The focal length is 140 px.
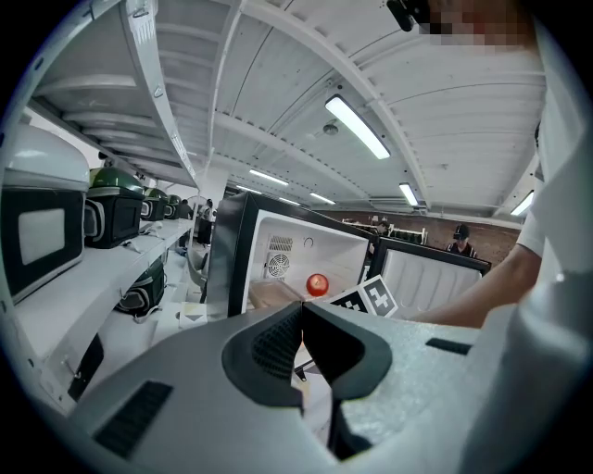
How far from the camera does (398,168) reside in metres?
2.33

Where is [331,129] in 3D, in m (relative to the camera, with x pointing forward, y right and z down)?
(1.463, 0.406, -1.301)

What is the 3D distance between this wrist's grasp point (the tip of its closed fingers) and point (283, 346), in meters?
0.04

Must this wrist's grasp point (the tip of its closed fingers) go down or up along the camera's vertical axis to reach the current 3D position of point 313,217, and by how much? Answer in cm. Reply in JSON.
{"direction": "up", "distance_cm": 8.6}

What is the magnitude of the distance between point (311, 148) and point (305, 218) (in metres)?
2.98

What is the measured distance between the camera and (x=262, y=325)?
0.228 feet

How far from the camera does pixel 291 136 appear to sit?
2348mm

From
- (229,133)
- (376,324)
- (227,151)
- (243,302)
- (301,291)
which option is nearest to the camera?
(376,324)

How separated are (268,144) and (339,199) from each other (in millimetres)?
2813

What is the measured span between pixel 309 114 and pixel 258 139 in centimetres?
113.6

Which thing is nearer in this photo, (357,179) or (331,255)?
(331,255)

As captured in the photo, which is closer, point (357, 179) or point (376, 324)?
point (376, 324)

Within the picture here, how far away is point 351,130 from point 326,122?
64.4 centimetres

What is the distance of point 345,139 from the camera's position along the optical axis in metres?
2.07

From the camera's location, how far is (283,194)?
15.310ft

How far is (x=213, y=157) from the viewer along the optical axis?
3.47 metres

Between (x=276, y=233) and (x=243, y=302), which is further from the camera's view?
(x=276, y=233)

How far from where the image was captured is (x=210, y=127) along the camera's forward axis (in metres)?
0.83

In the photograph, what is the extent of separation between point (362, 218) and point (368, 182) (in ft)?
3.99

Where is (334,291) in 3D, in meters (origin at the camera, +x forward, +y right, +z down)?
(0.487, 0.135, 0.210)

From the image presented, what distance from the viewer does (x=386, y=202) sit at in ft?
12.38

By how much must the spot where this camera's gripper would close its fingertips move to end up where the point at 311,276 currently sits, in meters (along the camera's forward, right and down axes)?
(0.368, 0.039, 0.094)

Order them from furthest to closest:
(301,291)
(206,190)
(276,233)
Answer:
1. (206,190)
2. (301,291)
3. (276,233)

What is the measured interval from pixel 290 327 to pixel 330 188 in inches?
187.15

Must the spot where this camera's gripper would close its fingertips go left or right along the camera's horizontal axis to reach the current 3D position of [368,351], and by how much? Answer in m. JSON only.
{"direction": "right", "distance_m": 0.022}

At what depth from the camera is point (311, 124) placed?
190.9cm

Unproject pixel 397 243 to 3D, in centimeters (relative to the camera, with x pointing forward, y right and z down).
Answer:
(37.4, 30.0, 2.9)
